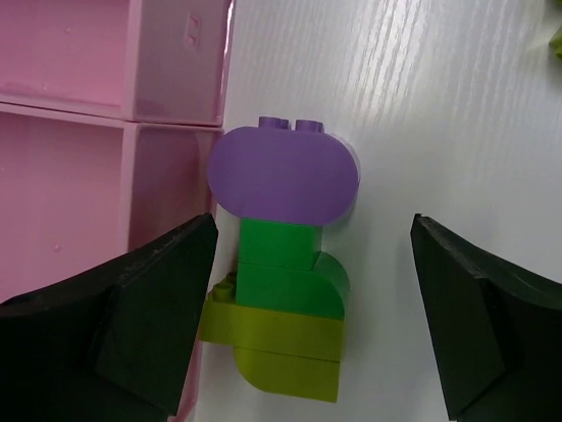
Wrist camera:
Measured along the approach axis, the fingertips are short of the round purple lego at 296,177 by 2.3 centimeters.
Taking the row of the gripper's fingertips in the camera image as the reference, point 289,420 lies below it.
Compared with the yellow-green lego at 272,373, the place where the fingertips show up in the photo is higher.
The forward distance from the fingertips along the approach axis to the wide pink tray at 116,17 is 10.5 centimeters.
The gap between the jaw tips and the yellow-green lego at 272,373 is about 7.3 centimeters.
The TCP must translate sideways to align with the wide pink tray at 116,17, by 9.8 centimeters left.
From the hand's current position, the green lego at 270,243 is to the left.
